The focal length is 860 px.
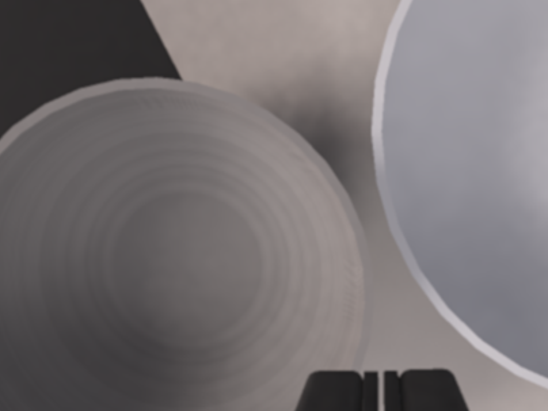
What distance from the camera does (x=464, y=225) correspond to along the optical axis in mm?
282

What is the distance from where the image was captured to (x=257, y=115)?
255 mm

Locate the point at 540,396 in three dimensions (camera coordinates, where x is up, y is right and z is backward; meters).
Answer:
(-0.069, 0.096, -0.303)

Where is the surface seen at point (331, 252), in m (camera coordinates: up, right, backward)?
(-0.016, 0.019, -0.283)

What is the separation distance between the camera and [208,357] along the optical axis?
311 millimetres

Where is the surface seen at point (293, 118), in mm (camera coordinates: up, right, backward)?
(30, 7, -298)

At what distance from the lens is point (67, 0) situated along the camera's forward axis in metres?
0.302

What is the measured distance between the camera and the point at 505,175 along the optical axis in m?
0.288

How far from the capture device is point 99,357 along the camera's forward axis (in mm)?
309

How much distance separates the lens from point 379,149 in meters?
0.262

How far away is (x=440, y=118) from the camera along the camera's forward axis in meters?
0.278

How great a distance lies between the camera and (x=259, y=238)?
30.2 centimetres
